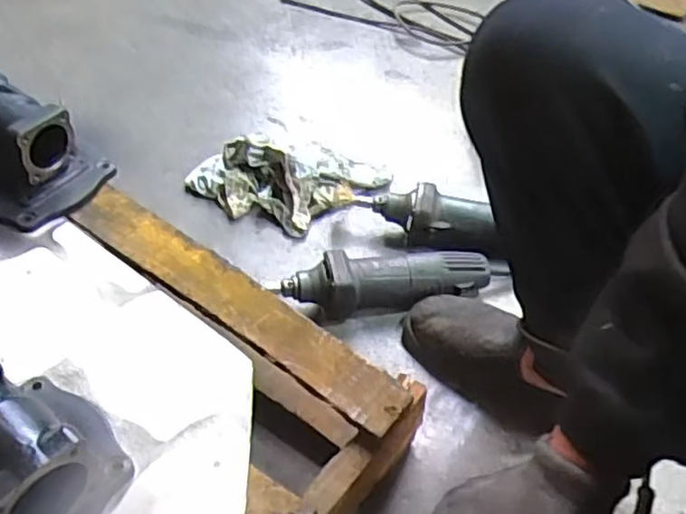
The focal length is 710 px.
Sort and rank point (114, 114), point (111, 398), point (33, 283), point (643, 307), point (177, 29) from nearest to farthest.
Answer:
point (643, 307) < point (111, 398) < point (33, 283) < point (114, 114) < point (177, 29)

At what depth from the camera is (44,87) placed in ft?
3.757

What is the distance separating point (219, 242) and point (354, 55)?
50.3cm

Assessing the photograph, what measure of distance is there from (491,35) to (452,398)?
446mm

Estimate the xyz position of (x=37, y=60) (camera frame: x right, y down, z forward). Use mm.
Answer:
(-506, -326, 1182)

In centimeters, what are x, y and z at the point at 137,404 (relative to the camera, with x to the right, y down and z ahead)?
(-18.1, 13.0, 62.8)

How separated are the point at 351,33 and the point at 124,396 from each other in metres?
0.871

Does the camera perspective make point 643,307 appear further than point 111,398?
No

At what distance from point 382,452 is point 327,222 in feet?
1.238

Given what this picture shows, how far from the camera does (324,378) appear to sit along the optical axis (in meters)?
0.663

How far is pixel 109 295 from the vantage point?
0.711 meters

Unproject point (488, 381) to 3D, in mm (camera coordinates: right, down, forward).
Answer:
(156, 134, 765)

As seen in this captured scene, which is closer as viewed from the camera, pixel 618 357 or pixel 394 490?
pixel 618 357

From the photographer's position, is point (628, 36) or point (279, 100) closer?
point (628, 36)

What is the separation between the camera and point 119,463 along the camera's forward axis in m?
0.579

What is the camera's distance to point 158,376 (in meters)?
0.648

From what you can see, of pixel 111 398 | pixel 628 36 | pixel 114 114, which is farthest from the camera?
pixel 114 114

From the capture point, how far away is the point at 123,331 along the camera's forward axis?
2.241 ft

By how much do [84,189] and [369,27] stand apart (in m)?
0.699

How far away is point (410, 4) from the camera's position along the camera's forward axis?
1345mm

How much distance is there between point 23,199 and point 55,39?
0.592m

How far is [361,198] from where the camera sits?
94.7 cm

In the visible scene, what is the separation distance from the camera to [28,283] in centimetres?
71.1
